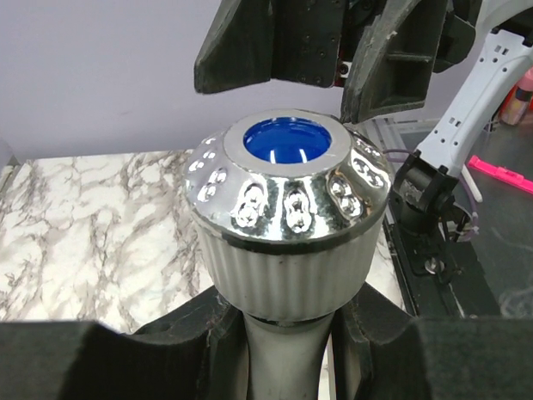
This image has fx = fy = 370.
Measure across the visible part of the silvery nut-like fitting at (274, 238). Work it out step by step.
Real size ≈ 4.0 cm
Edge pixels: (257, 316), (302, 111)
Apparent size = √((302 - 257)² + (316 - 111)²) = 210 px
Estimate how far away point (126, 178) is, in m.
0.736
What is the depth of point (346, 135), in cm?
6.7
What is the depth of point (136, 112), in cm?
76.4
